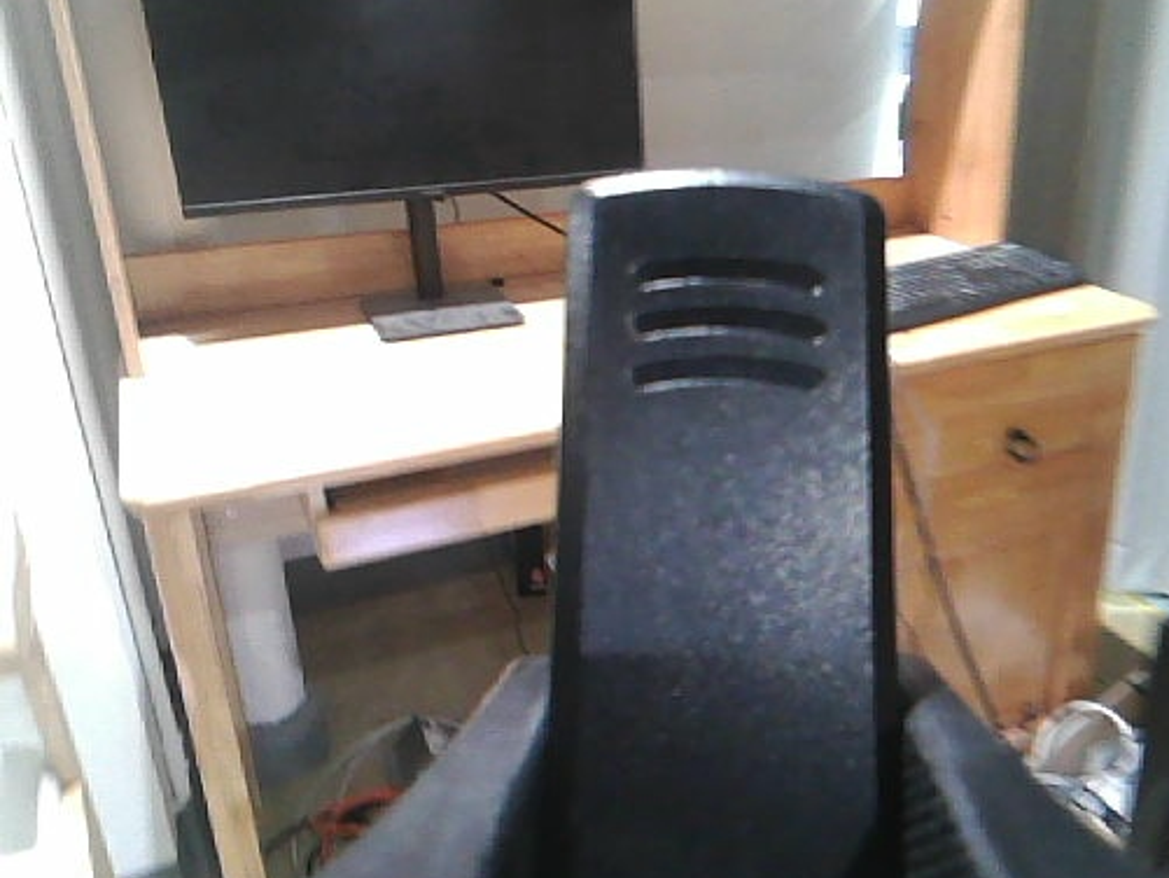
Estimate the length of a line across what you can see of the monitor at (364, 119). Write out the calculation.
True size ≈ 51.6 cm
Endpoints: (164, 119), (640, 119)
Apparent size = 640 − 164 = 476 px
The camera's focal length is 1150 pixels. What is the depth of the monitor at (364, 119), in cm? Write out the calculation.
Depth = focal length × true size ÷ apparent size = 1150 × 51.6 ÷ 476 = 124.7 cm
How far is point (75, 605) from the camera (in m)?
1.24
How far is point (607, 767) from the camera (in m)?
0.11
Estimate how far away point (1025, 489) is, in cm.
144.8
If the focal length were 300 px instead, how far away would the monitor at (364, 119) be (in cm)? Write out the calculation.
Depth = focal length × true size ÷ apparent size = 300 × 51.6 ÷ 476 = 32.5 cm
